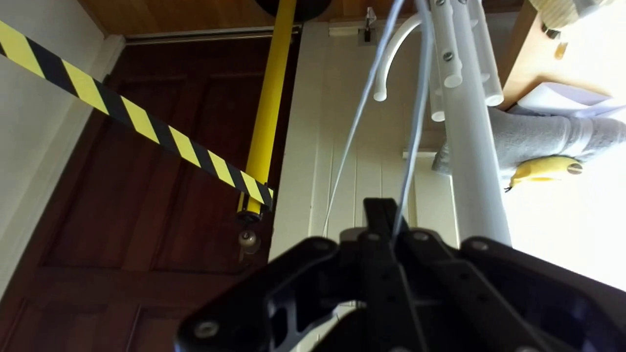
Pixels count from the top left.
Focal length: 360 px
viewer distance to the spot at <302, 17>	1.5 m
viewer distance to the spot at <82, 33>	1.6 m
viewer distance to the spot at <49, 88>	1.4 m
viewer distance to the spot at <482, 207>	0.3 m
viewer distance to the spot at <200, 31>	1.7 m
viewer distance to the spot at <210, 192>	1.3 m
the spot at <55, 256> camera depth	1.2 m
estimated 3D distance, the spot at <302, 17> to the spot at <200, 31>	0.5 m
